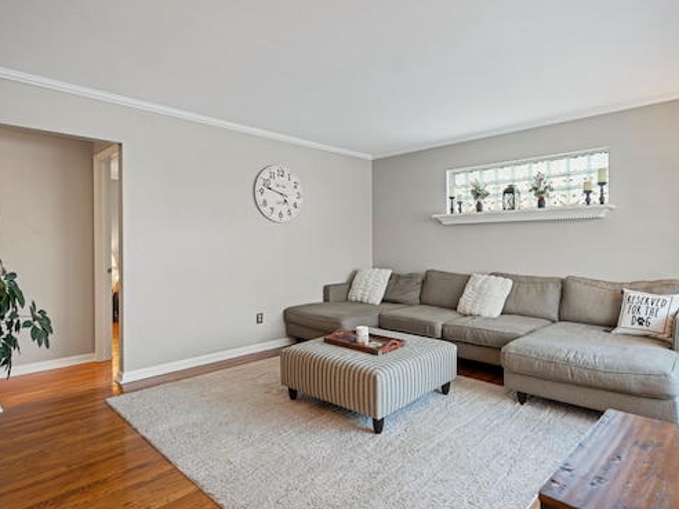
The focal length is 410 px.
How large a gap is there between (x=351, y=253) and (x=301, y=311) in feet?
4.27

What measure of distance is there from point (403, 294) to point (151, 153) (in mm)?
3021

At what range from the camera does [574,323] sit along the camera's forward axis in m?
3.55

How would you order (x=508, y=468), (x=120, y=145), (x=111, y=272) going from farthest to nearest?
1. (x=111, y=272)
2. (x=120, y=145)
3. (x=508, y=468)

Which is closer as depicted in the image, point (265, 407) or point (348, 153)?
point (265, 407)

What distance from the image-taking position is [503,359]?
2.96 metres

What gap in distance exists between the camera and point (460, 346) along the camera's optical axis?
3723 millimetres

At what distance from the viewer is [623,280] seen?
3.56 metres

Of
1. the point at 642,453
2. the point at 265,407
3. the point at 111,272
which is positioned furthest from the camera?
the point at 111,272

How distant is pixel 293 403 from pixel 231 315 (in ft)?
5.17

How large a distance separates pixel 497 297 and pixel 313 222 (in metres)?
2.35

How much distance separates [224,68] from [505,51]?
1.91m

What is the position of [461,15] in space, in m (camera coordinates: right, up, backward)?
(0.66, 1.29, -2.14)

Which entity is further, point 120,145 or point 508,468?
point 120,145

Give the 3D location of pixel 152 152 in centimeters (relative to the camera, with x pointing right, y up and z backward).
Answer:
(-165, 91, -383)

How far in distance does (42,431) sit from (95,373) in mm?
1316

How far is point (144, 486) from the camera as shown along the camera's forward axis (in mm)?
2178

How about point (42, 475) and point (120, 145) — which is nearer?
point (42, 475)

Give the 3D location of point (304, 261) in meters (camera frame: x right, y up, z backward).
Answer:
(-0.41, -0.08, -5.05)

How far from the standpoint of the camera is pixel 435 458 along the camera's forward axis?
227 centimetres

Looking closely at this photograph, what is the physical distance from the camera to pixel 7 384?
12.6 ft

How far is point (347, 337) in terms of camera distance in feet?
10.8

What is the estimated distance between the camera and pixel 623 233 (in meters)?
3.56
